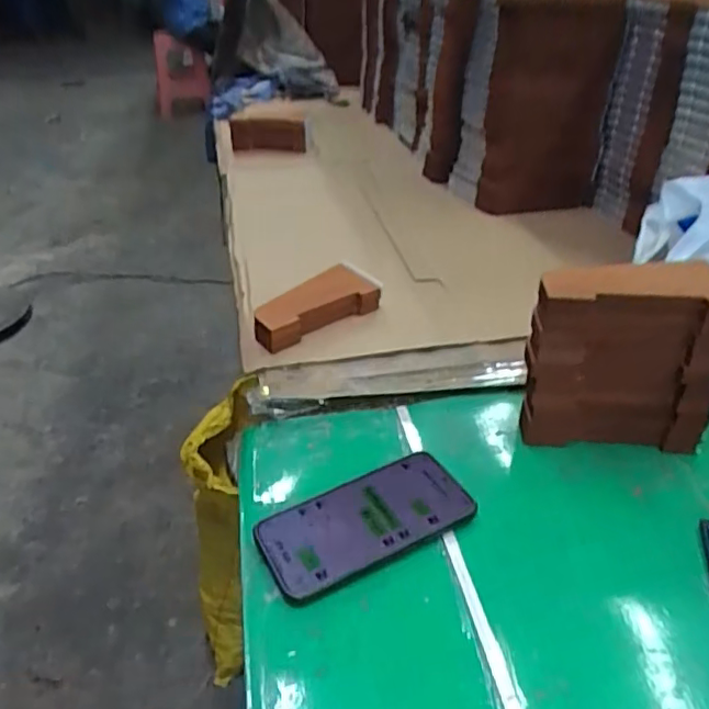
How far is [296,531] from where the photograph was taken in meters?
0.465

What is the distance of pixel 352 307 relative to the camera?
0.723 metres

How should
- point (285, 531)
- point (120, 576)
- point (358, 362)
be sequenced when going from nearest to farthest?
point (285, 531) → point (358, 362) → point (120, 576)

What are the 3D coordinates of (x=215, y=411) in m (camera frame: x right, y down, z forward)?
(-0.237, 0.097, 1.056)

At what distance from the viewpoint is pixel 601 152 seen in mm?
954

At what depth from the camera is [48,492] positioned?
143.4 cm

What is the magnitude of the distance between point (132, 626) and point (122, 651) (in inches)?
1.79

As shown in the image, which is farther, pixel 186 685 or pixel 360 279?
pixel 186 685

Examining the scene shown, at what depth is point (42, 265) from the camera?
7.820 feet

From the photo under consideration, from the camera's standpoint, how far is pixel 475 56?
3.129 feet

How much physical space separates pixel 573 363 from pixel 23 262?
2.471m

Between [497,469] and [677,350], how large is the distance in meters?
0.176

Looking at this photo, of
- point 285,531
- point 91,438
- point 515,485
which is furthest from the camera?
point 91,438

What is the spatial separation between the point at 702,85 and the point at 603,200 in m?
0.248

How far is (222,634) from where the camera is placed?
105.6 centimetres

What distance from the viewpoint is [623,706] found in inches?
14.58

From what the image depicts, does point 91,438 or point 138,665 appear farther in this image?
point 91,438

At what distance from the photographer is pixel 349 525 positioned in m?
0.468

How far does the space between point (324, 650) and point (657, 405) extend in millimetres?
343

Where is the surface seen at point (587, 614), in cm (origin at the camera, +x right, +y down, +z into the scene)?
(15.9, 17.7, 42.1)

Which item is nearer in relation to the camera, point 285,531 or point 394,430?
point 285,531

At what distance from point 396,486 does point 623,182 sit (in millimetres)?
683

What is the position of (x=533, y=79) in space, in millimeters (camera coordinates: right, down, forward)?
(240, -368, 827)
